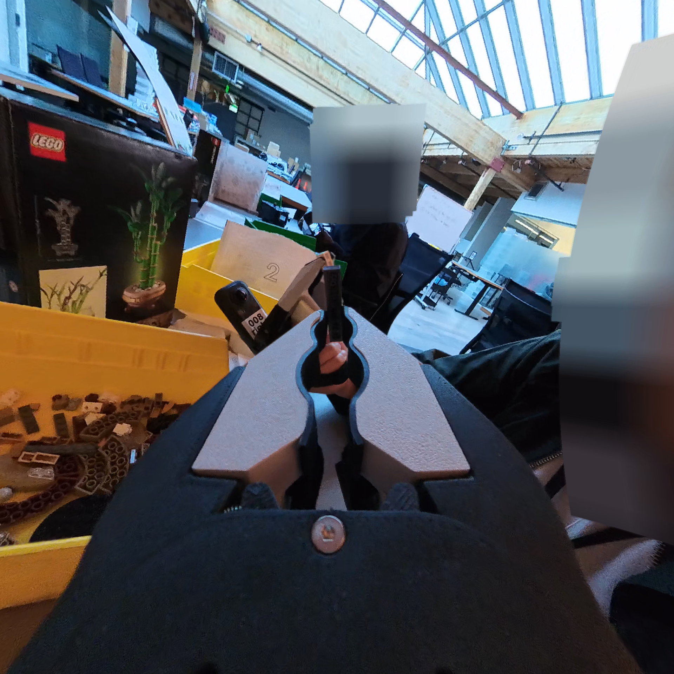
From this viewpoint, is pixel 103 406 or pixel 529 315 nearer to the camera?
pixel 103 406

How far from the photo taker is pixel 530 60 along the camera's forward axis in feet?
15.476

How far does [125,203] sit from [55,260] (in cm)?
9.4

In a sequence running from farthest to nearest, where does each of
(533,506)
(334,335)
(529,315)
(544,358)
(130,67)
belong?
1. (130,67)
2. (529,315)
3. (544,358)
4. (334,335)
5. (533,506)

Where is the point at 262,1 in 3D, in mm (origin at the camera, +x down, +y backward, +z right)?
(-4897, -4129, -1094)

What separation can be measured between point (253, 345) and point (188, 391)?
0.100 meters

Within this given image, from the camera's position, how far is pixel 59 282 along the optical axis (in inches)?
12.03

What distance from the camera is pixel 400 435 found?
72 mm

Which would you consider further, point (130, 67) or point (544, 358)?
point (130, 67)

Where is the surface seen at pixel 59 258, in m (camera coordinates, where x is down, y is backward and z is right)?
(-0.082, -0.295, -0.290)

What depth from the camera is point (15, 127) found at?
22.4 centimetres

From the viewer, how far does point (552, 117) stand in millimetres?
4995

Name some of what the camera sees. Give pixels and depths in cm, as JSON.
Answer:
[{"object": "long dark grey plate", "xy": [334, 302], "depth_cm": 13.4}]

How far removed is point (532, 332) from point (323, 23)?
5.738m

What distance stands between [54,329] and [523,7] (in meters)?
6.973

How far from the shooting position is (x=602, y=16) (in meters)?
3.736

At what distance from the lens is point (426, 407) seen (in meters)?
0.080

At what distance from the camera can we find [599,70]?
4.199 metres
